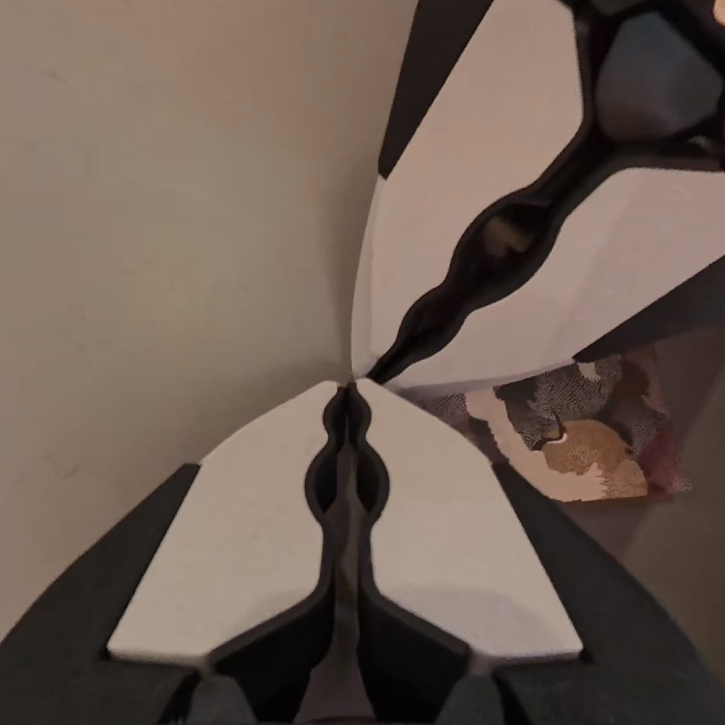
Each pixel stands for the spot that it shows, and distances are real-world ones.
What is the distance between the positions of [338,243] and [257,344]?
0.133 ft

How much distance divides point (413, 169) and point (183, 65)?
9.7cm

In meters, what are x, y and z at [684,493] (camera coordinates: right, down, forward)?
(0.106, 0.044, 0.160)

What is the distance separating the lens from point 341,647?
133 mm

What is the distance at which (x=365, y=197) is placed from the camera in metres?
0.164

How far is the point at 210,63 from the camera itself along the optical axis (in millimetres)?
164

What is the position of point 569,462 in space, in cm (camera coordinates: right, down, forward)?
(6.6, 3.3, 15.6)

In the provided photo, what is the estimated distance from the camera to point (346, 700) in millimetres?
130

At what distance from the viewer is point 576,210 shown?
102mm

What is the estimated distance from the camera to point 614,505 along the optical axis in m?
0.155

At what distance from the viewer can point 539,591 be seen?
0.222 ft

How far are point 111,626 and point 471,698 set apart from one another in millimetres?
47

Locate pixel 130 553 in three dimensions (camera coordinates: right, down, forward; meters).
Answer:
(-0.036, 0.030, 0.073)

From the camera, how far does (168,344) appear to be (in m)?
0.144

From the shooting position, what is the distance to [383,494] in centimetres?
8.8

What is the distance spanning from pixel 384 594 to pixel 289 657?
0.053 feet
